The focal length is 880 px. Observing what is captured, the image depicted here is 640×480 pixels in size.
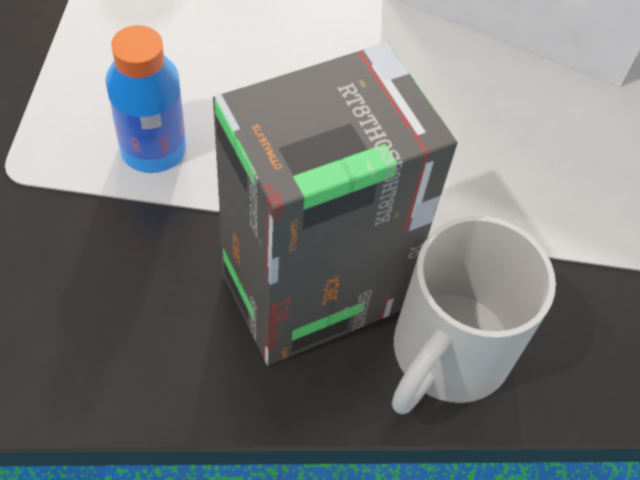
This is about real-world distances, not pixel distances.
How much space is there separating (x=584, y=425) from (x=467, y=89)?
25.8 cm

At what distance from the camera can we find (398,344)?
51.7 cm

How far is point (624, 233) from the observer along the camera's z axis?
0.584 m

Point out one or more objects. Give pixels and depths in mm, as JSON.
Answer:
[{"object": "mug", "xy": [477, 294], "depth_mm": 540}]

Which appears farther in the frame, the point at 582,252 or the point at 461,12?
the point at 461,12

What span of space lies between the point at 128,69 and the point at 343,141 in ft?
0.578

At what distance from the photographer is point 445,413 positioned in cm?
51.0

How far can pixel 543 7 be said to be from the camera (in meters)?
0.629

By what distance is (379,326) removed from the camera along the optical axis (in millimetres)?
537

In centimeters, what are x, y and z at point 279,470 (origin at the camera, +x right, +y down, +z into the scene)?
(-5.2, 29.5, 112.2)

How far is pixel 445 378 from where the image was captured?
490 millimetres

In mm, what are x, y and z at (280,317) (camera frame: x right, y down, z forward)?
(-21, 41, 469)

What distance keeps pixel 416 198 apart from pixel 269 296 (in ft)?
0.292

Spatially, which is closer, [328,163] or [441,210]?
[328,163]

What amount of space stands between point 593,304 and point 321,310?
0.609ft

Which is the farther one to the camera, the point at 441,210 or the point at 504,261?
the point at 441,210

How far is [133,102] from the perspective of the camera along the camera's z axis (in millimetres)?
525

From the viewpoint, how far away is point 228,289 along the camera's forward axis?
0.544m
